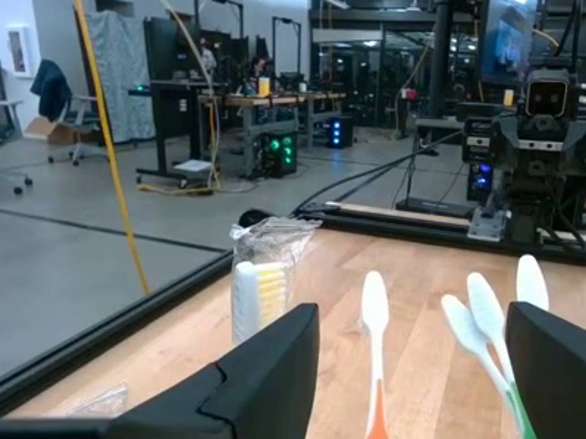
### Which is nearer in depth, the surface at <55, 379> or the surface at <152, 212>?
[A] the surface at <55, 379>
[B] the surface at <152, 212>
[A]

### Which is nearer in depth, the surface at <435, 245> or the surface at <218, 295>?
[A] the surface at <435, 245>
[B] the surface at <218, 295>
[B]

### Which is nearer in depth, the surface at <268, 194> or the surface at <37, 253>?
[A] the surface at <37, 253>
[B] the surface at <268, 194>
[A]

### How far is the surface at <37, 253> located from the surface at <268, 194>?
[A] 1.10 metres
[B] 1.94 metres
[B]

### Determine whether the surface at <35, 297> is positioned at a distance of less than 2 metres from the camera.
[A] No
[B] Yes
[A]

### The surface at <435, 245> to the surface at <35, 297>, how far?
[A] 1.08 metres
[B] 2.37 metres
[B]

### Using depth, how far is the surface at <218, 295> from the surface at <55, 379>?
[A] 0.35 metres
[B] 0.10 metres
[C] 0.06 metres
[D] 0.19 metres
[D]

